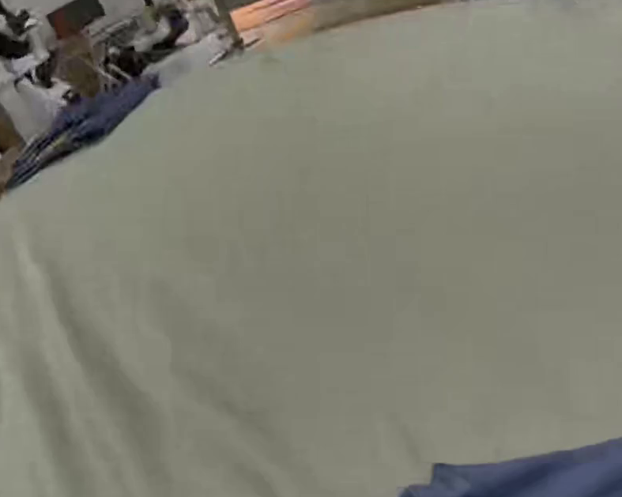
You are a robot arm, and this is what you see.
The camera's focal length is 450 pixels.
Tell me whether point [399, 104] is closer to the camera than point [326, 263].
No.

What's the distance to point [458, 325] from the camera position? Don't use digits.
Eighteen centimetres.

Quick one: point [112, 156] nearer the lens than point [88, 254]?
No.

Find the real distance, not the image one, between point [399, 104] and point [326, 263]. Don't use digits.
Twenty centimetres.

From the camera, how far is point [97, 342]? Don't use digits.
Twenty-eight centimetres.

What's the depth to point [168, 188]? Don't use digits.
Forty-one centimetres.

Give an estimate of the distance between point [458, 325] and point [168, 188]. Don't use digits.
Thirty-two centimetres.

